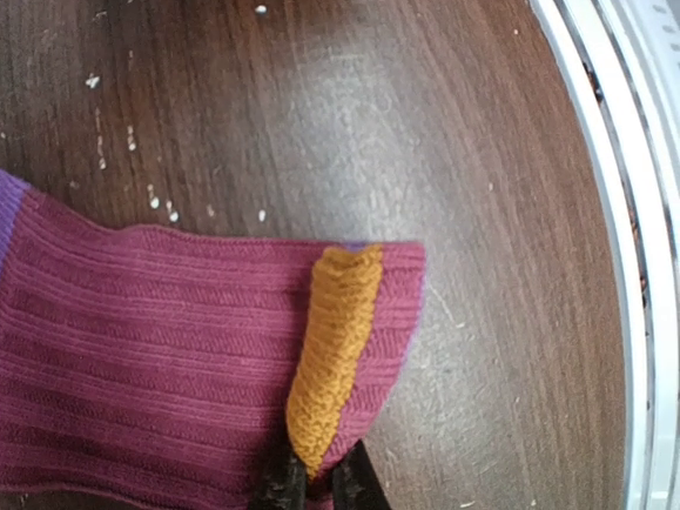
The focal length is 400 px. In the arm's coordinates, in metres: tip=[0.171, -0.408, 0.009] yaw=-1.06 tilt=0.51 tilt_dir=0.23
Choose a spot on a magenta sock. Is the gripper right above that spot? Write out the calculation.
Magenta sock: at (107, 362)
Where the gripper would land: (315, 435)
Gap right in the image: about -0.052 m
Gap up in the image: about 0.022 m
Image right, in the arm's axes = (cos(yaw), sin(yaw)) = (cos(-1.06), sin(-1.06)) = (0.489, -0.872)
Image up, in the arm's axes = (-sin(yaw), cos(yaw)) = (0.872, 0.489)
Move = gap right * image right + gap up * image up = -0.052 * (0.489, -0.872) + 0.022 * (0.872, 0.489) = (-0.006, 0.056) m
Target = tip + move = (0.171, -0.408) + (-0.006, 0.056) = (0.165, -0.352) m
Length of the move = sqrt((-0.006)^2 + 0.056^2) = 0.056 m
Lined up (within 0.02 m)? 0.056 >= 0.02, so no
